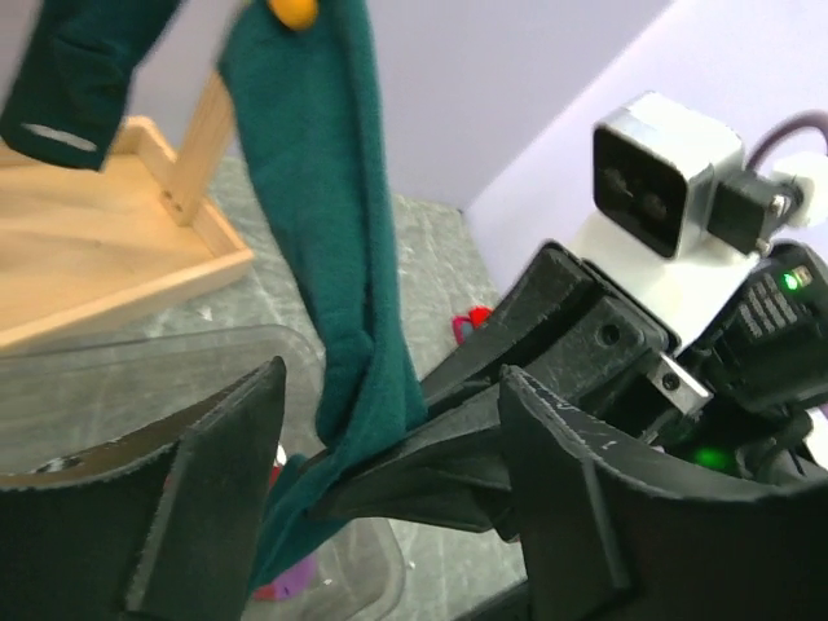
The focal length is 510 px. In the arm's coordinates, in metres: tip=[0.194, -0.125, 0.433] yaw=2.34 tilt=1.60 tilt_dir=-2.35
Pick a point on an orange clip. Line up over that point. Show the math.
Orange clip: at (300, 20)
Spot straight below the gripper: (392, 373)
Offset right in the image ≈ -0.063 m
Offset up in the image ≈ 0.077 m
Image right, in the arm's axes = (cos(yaw), sin(yaw)) = (cos(2.34), sin(2.34)) = (-0.696, 0.718)
Image up, in the arm's axes = (-sin(yaw), cos(yaw)) = (-0.718, -0.696)
Move = offset right × image right + offset up × image up = -0.063 × (-0.696, 0.718) + 0.077 × (-0.718, -0.696) = (-0.011, -0.099) m
New position = tip + move = (0.194, -0.125) + (-0.011, -0.099) = (0.183, -0.224) m
Distance to move = √((-0.011)² + (-0.099)²) = 0.100 m
Lined up before moving (within 0.02 m)? 0.100 ≥ 0.02, so no
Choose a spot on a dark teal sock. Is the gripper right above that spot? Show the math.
Dark teal sock: at (65, 109)
Spot straight below the gripper: (392, 373)
Offset right in the image ≈ -0.181 m
Offset up in the image ≈ 0.298 m
Image right, in the arm's axes = (cos(yaw), sin(yaw)) = (cos(2.34), sin(2.34)) = (-0.696, 0.718)
Image up, in the arm's axes = (-sin(yaw), cos(yaw)) = (-0.718, -0.696)
Move = offset right × image right + offset up × image up = -0.181 × (-0.696, 0.718) + 0.298 × (-0.718, -0.696) = (-0.088, -0.337) m
New position = tip + move = (0.194, -0.125) + (-0.088, -0.337) = (0.106, -0.462) m
Distance to move = √((-0.088)² + (-0.337)²) = 0.348 m
Lined up (within 0.02 m)? 0.348 ≥ 0.02, so no
